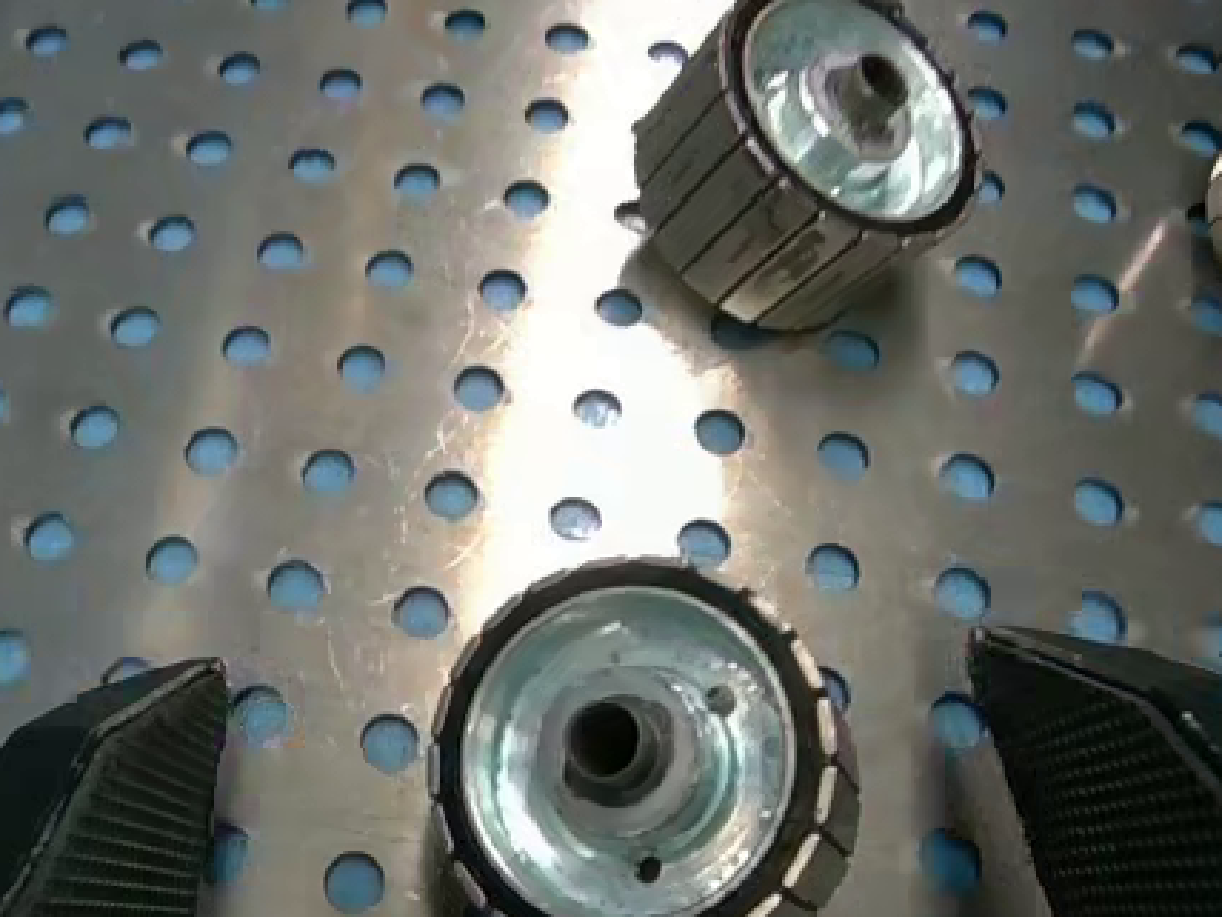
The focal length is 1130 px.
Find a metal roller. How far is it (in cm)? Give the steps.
Pixel: (809, 149)
Opposite edges: (661, 250), (930, 48)
Apparent size = √((930 − 661)² + (250 − 48)²) = 336 px
Physical size ≈ 3.9 cm
Distance from the camera = focal length × physical size ÷ apparent size = 1130 × 3.9 ÷ 336 = 13.1 cm
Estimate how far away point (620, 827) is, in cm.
9.8
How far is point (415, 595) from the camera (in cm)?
12.5
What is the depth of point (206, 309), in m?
0.14
